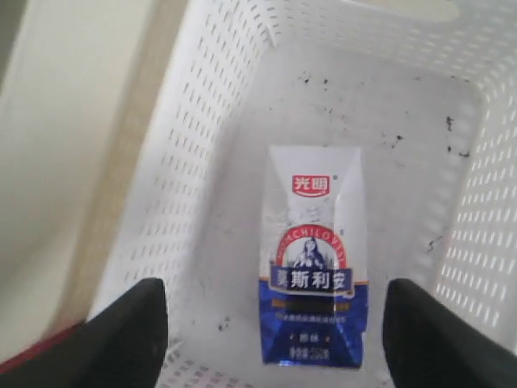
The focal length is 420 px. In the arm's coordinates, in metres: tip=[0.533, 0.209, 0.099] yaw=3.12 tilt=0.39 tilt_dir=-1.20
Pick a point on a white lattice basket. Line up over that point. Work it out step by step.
White lattice basket: pixel (449, 77)
Spot straight below the gripper: (298, 267)
Error right in the image ≈ 0.075 m
Error up in the image ≈ 0.097 m
Image right, in the arm's axes = (cos(yaw), sin(yaw)) = (cos(3.12), sin(3.12)) = (-1.000, 0.022)
Image up, in the arm's axes = (-sin(yaw), cos(yaw)) = (-0.022, -1.000)
Move = error right · image right + error up · image up = 0.075 · (-1.000, 0.022) + 0.097 · (-0.022, -1.000) = (-0.077, -0.095) m
Goal = tip + move = (0.533, 0.209) + (-0.077, -0.095) = (0.456, 0.114) m
Length of the move = √((-0.077)² + (-0.095)²) = 0.122 m
Lined up to begin with (within 0.02 m)? 0.122 ≥ 0.02, so no
